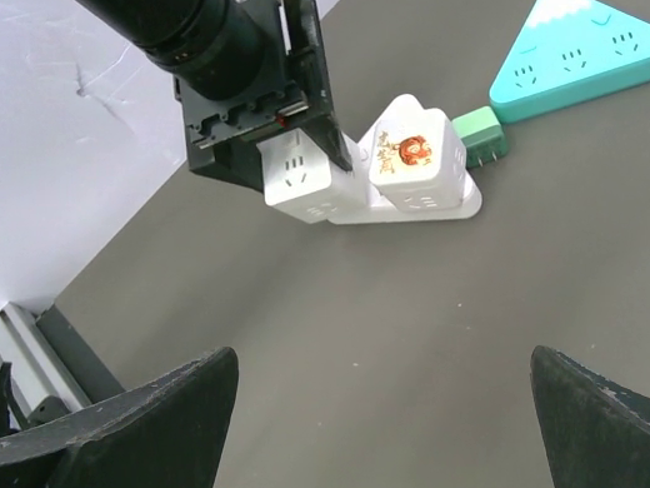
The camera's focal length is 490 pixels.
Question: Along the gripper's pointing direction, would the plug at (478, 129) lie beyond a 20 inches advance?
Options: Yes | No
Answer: No

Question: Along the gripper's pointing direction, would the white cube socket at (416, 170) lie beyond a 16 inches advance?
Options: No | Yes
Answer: No

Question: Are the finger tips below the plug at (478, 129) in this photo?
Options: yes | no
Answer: yes

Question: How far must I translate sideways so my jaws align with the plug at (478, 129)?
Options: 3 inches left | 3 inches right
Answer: 3 inches right

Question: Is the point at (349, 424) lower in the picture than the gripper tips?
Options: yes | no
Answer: yes

